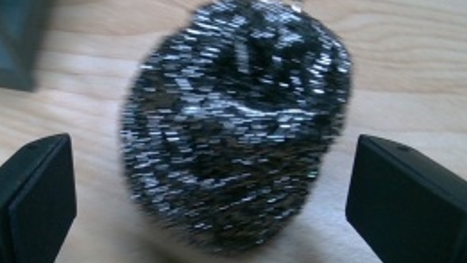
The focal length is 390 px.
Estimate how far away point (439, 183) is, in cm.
7.1
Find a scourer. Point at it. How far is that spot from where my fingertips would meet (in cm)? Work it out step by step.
Where the fingertips would meet: at (210, 167), depth ~ 11.2 cm
Scourer: at (237, 122), depth ~ 7.8 cm
Ahead = object depth - fingertip depth = 7.8 - 11.2 = -3.4 cm
Right of the fingertips ~ 0.3 cm
Down from the fingertips ~ -1.1 cm
Distance = sqrt(ahead**2 + right**2 + down**2) = sqrt((-3.4)**2 + 0.3**2 + (-1.1)**2) = 3.6 cm
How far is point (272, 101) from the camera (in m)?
0.081
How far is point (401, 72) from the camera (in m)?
0.144
